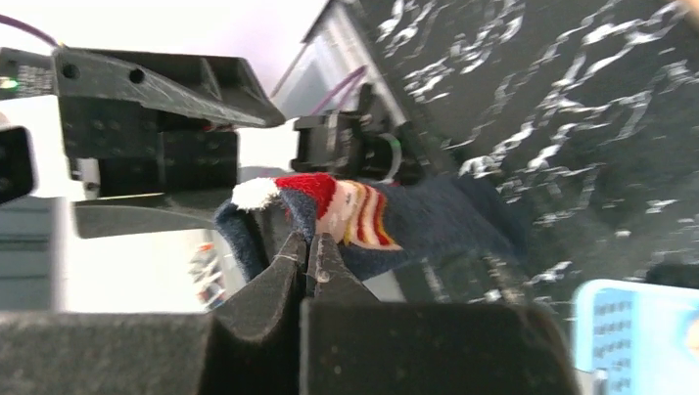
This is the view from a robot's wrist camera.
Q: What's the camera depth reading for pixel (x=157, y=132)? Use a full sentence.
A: Pixel (x=157, y=132) lies at roughly 24.8 cm from the camera.
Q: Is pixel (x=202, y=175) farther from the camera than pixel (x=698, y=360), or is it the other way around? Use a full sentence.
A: In this photo, of pixel (x=202, y=175) and pixel (x=698, y=360), the more distant one is pixel (x=698, y=360).
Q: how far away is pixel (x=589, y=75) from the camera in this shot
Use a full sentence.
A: In camera coordinates, pixel (x=589, y=75) has a depth of 38.9 cm.
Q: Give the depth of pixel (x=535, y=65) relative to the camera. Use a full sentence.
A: Pixel (x=535, y=65) is at a depth of 42.8 cm.
